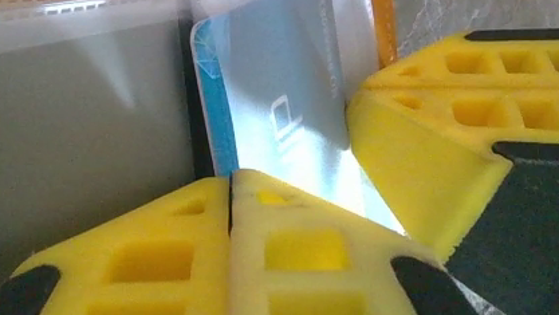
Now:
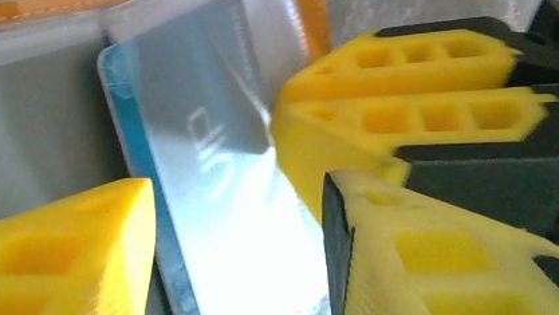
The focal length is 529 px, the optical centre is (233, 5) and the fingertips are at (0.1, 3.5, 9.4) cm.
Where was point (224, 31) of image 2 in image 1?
[311, 16]
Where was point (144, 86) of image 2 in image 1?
[232, 66]
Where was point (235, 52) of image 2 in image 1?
[320, 40]
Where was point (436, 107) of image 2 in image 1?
[535, 104]
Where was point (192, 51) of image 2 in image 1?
[280, 34]
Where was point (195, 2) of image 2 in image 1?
out of view
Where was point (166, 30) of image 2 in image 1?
[259, 7]
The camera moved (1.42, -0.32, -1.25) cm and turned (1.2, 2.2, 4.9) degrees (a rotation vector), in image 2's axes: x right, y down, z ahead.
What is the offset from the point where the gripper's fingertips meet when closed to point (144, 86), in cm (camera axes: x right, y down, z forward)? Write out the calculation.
In image 1: (232, 66)
Lens distortion: small
Without the rotation = (232, 66) rotated by (-1.2, -2.2, -4.9) degrees = (217, 78)
Parallax in x = 217 - 144 = 73 px
Pixels from centre = 217 - 233 = -16 px
Depth = (focal length * move right - pixels from centre * move ahead) / parallax = (529 * 1.42 - (-16) * (-1.25)) / 73 = (751.18 - 20) / 73 = 731.18 / 73 = 10.0 cm
Right of the camera = (x - centre x) * depth / focal length = (144 - 233) * 10.0 / 529 = -1.7 cm
Down from the camera = (y - centre y) * depth / focal length = (86 - 5) * 10.0 / 529 = 1.5 cm
From the fingertips = (right, down, depth) - fingertips = (-1.7, 1.5, 10.0) - (0.1, 3.5, 9.4) = (-1.8, -2.0, 0.6) cm
Between the fingers? maybe
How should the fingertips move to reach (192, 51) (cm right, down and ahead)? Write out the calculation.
In image 1: (280, 34)
Lens distortion: small
Without the rotation = (280, 34) rotated by (-1.2, -2.2, -4.9) degrees = (262, 42)
Parallax in x = 262 - 192 = 70 px
Pixels from centre = 262 - 233 = 29 px
Depth = (focal length * move right - pixels from centre * move ahead) / parallax = (529 * 1.42 - 29 * (-1.25)) / 70 = (751.18 - (-36.25)) / 70 = 787.43 / 70 = 11.2 cm
Right of the camera = (x - centre x) * depth / focal length = (192 - 233) * 11.2 / 529 = -0.9 cm
Down from the camera = (y - centre y) * depth / focal length = (51 - 5) * 11.2 / 529 = 1.0 cm
From the fingertips = (right, down, depth) - fingertips = (-0.9, 1.0, 11.2) - (0.1, 3.5, 9.4) = (-1.0, -2.5, 1.8) cm
Between the fingers? no
